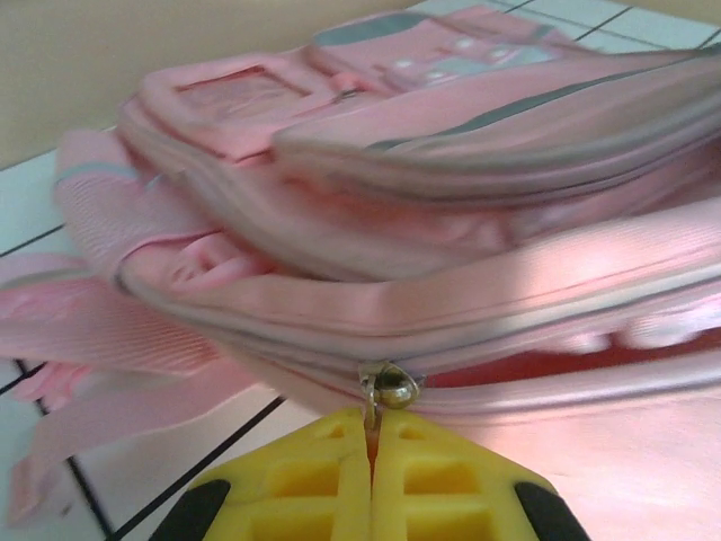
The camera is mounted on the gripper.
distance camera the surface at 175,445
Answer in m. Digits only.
0.196
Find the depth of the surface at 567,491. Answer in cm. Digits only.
9.7
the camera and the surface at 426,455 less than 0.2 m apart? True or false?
true
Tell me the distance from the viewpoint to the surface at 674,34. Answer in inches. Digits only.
18.8
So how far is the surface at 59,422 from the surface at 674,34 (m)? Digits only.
0.642
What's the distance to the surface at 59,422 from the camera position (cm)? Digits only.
20.4
